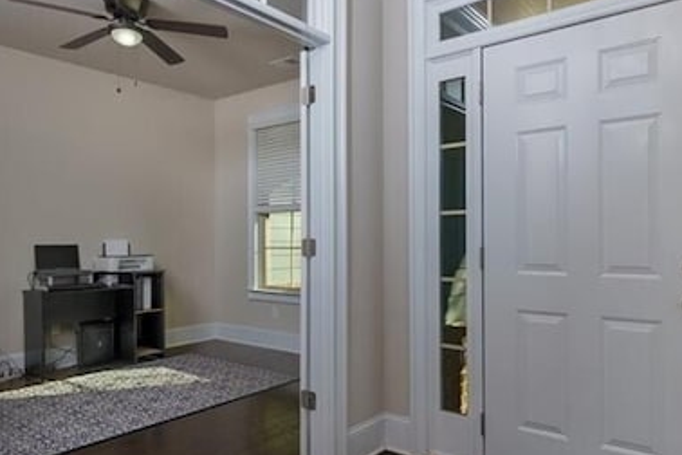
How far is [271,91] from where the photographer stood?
5.59 metres

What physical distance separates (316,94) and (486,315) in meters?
1.35

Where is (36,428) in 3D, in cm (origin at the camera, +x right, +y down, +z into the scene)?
(-175, 117, 309)

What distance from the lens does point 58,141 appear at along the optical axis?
16.1 ft

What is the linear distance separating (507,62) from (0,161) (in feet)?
13.6

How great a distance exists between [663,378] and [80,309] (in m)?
4.43

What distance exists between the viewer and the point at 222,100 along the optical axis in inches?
239

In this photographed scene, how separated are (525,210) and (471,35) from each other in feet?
2.94

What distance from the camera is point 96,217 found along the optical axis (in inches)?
202

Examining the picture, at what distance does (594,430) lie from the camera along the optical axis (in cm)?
212

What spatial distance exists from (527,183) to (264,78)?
361 centimetres

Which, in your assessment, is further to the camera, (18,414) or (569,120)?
(18,414)

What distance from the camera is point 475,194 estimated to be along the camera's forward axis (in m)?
2.51

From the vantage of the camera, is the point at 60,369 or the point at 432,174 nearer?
the point at 432,174

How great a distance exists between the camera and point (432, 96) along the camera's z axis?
8.75ft

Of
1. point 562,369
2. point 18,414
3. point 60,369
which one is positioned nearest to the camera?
point 562,369

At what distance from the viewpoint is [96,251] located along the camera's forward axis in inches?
202

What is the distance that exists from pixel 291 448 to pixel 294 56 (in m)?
3.28

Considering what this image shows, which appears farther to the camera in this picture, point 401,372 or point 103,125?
point 103,125

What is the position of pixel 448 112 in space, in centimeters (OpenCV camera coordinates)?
(55, -57, 264)

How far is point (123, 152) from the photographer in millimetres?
5346

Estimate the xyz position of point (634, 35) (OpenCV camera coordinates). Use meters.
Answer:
(1.19, -0.77, 2.09)

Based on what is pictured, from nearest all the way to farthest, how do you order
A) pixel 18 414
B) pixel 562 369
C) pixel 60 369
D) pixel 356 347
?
1. pixel 562 369
2. pixel 356 347
3. pixel 18 414
4. pixel 60 369
